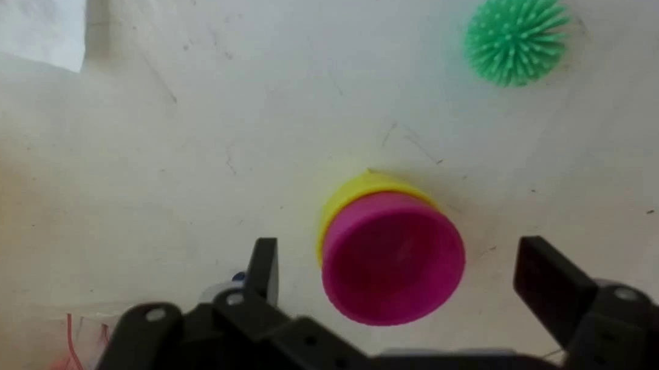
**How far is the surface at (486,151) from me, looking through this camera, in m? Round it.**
Maybe 0.22 meters.

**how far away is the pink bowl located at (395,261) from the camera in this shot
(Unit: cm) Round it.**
21 centimeters or so.

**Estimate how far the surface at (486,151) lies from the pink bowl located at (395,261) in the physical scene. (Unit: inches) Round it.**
Around 3 inches, point to point.

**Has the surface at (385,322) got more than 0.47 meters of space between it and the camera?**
nope

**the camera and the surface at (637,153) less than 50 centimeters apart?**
yep

